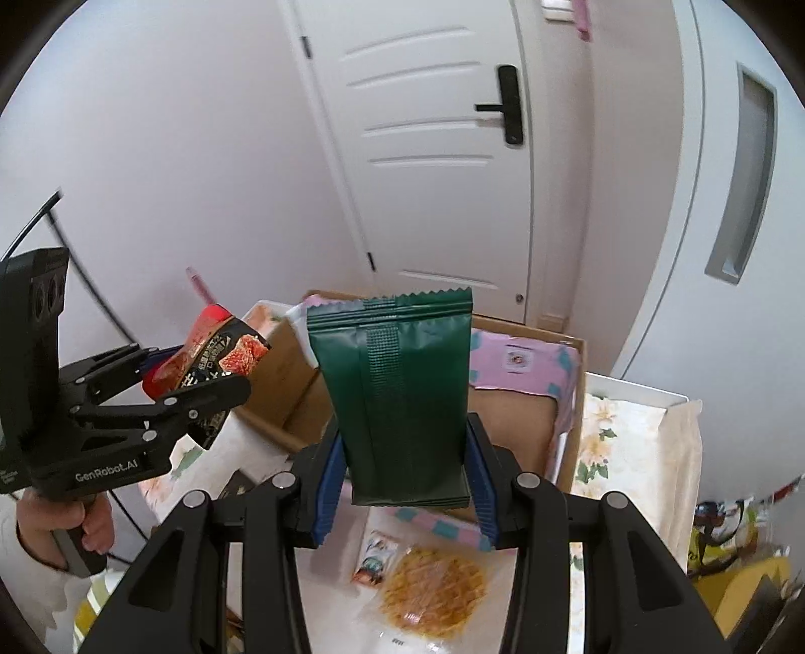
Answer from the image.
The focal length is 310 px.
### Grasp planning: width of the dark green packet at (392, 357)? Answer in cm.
approx. 4.4 cm

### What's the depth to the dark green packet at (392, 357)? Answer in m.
approx. 0.093 m

